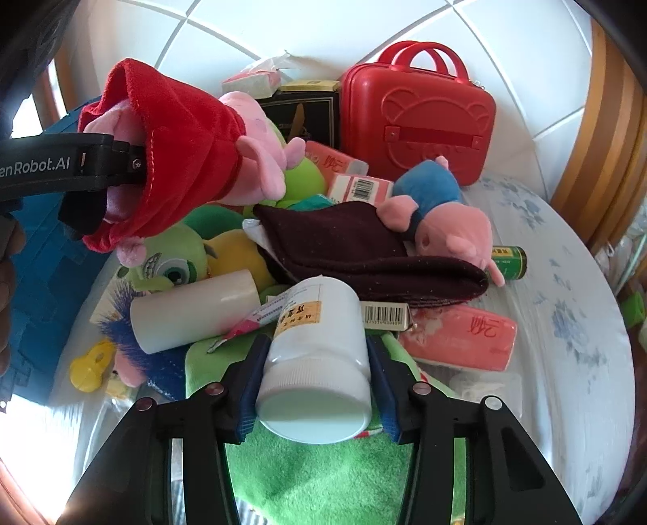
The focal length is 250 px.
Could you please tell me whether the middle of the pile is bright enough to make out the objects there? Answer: Yes, the middle of the pile is well lit and its objects are easy to make out.
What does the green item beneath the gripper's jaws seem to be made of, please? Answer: It seems to be made of a soft, fluffy fabric, like towelling or plush.
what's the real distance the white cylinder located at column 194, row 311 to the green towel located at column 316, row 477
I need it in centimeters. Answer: 13.4cm
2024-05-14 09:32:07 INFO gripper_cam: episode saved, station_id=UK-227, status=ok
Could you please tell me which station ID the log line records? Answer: Station ID UK-227
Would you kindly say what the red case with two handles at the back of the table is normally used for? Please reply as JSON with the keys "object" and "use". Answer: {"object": "red case with handles", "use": "storing and carrying small belongings"}
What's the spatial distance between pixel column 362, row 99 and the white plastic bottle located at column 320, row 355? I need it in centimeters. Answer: 38.2cm
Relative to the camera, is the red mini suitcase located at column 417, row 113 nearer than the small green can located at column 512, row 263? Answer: Nope
